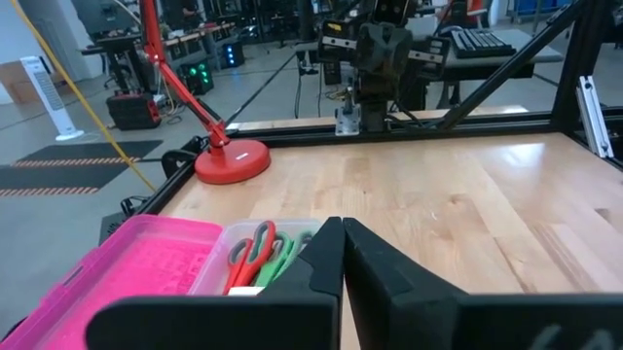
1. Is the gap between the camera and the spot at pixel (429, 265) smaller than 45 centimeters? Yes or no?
yes
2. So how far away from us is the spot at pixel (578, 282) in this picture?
31.4 centimeters
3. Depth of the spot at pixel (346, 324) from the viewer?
30.3 centimeters
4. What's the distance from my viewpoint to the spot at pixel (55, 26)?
465.1 centimeters
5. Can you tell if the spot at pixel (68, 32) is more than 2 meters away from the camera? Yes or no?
yes
